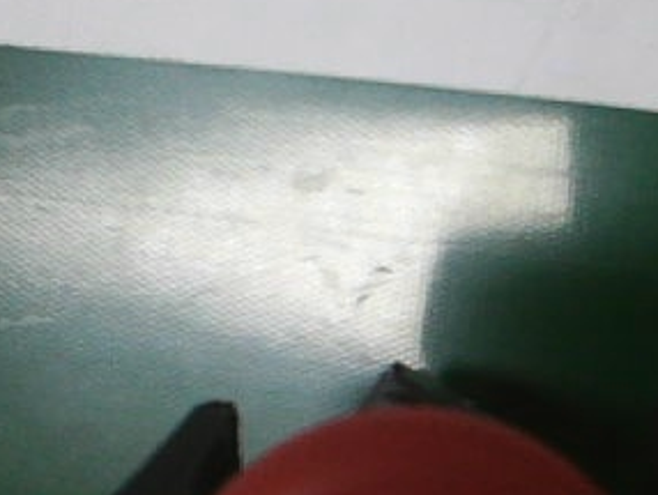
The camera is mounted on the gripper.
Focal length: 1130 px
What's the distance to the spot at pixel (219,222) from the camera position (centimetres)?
That's 17.1 centimetres.
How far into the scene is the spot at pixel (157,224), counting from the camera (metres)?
0.173 metres from the camera.
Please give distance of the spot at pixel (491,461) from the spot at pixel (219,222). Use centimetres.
Roughly 9.2 centimetres in a straight line.
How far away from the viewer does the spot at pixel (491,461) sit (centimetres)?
Its depth is about 8.5 centimetres.
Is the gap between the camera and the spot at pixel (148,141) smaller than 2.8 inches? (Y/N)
N
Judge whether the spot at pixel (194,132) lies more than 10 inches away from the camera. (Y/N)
N
